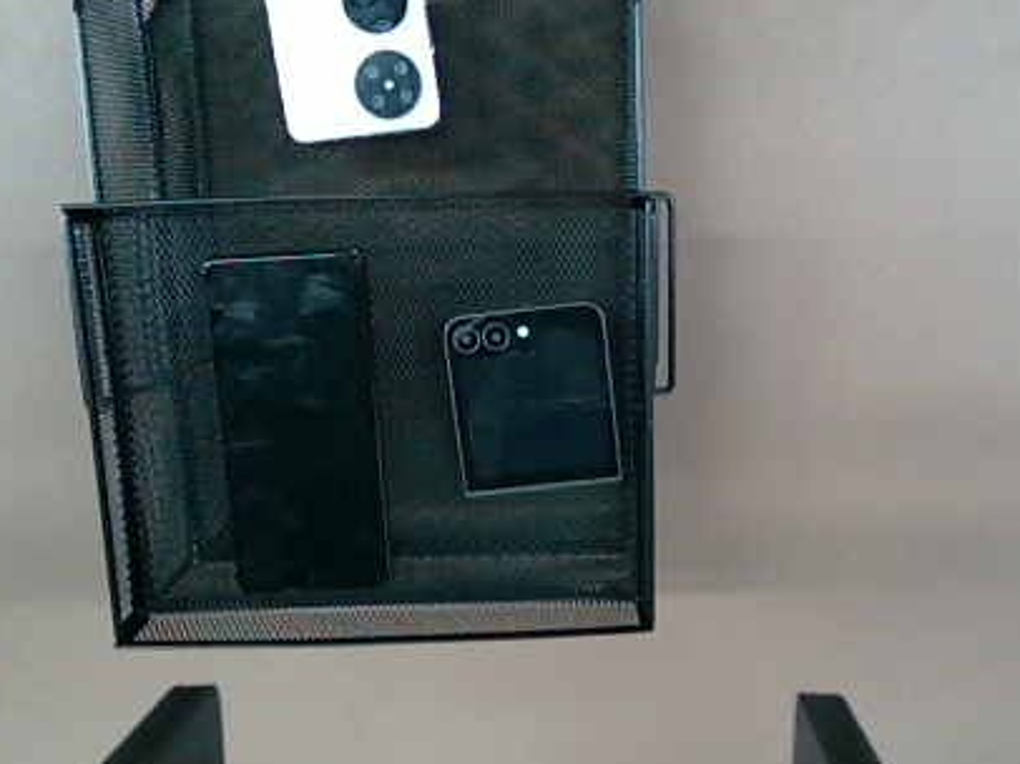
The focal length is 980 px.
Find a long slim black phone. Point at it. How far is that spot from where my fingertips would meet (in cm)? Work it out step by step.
Where the fingertips would meet: pixel (517, 717), depth ≈ 16.4 cm
Long slim black phone: pixel (292, 358), depth ≈ 43.0 cm
Ahead = object depth - fingertip depth = 43.0 - 16.4 = 26.6 cm
Right of the fingertips ≈ -11.7 cm
Down from the fingertips ≈ -6.2 cm
Straight-line distance = sqrt(ahead^2 + right^2 + down^2) = sqrt(26.6^2 + (-11.7)^2 + (-6.2)^2) = 29.7 cm
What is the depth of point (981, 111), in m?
0.555
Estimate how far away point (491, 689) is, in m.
0.611
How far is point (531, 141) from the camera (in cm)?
55.1
